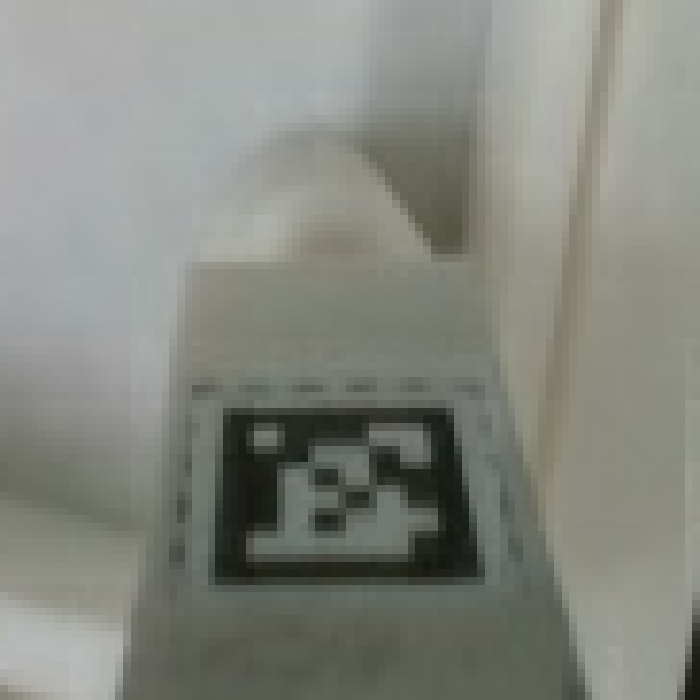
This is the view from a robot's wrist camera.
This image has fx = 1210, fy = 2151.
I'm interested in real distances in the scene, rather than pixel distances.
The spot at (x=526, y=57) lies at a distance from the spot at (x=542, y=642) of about 3.0 inches.
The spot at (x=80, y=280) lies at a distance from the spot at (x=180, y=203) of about 0.6 inches.
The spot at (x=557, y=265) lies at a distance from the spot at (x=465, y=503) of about 2.5 inches.
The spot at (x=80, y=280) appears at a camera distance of 6.4 inches.
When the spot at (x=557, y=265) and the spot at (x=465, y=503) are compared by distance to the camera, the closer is the spot at (x=465, y=503).
